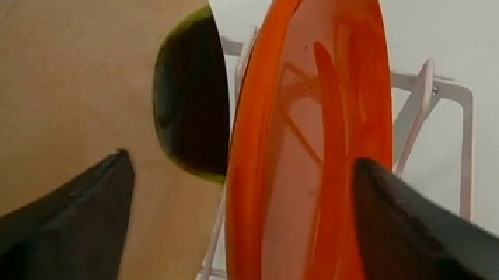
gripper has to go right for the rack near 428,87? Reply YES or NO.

YES.

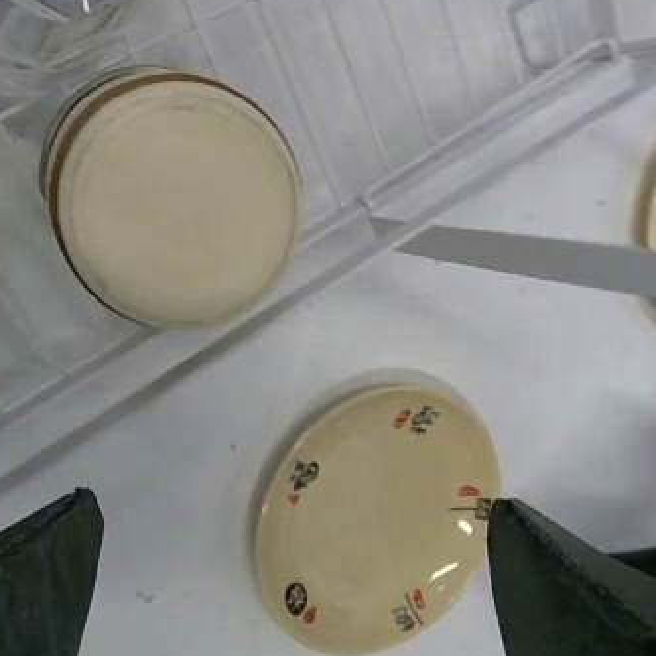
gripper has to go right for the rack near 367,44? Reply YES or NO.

YES.

